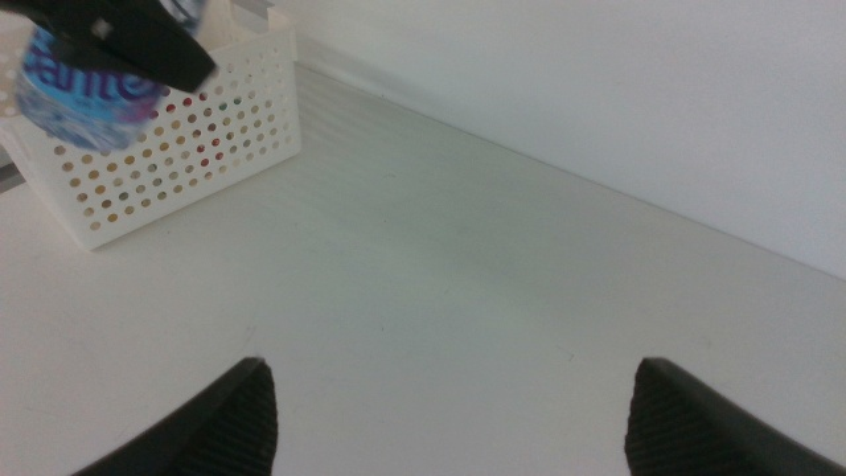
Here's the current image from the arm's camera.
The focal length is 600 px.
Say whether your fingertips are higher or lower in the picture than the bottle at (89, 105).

In the picture, the fingertips appear lower than the bottle at (89, 105).

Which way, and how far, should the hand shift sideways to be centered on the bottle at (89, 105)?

Best guess: 0.157 m left.

